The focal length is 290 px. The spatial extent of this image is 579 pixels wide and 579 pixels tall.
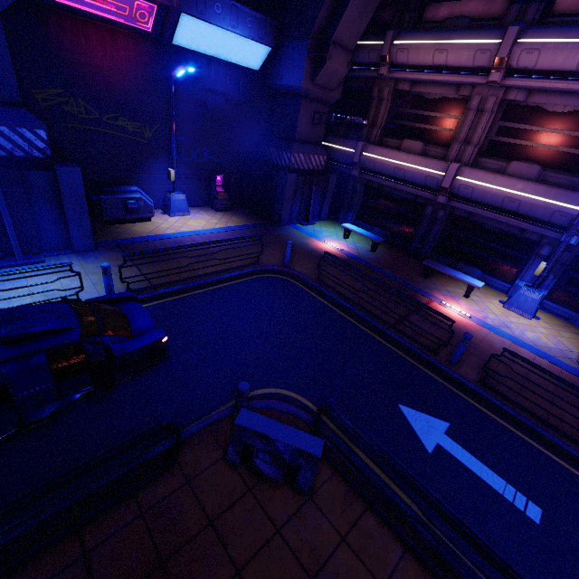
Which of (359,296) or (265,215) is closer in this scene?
(359,296)

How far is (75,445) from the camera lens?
4961mm

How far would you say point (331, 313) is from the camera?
9828mm

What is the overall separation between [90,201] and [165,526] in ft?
40.2

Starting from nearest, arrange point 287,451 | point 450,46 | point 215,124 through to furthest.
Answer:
1. point 287,451
2. point 450,46
3. point 215,124

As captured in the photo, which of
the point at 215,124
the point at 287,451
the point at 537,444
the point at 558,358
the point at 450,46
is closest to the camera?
the point at 287,451

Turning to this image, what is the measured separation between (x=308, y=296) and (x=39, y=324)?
7543 millimetres

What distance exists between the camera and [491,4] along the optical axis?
11.6m

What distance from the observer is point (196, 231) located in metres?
13.3

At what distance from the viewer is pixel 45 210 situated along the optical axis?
8.92 meters

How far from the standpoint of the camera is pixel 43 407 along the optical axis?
4680 millimetres

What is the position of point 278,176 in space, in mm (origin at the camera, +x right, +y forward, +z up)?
(-601, 15383, 5985)

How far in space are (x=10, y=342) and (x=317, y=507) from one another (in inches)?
213

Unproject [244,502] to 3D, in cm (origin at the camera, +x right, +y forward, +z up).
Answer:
(-70, 451, -332)

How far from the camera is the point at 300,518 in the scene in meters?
4.46

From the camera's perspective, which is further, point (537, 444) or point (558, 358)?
point (558, 358)

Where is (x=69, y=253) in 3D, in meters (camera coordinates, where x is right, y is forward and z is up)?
(-7.44, 9.77, 1.21)

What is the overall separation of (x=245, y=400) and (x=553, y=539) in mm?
5845

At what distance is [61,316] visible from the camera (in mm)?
5016

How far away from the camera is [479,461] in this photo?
604cm

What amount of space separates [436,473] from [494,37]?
48.5 ft

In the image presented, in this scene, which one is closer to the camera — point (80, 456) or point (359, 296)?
point (80, 456)

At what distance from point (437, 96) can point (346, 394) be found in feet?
47.3
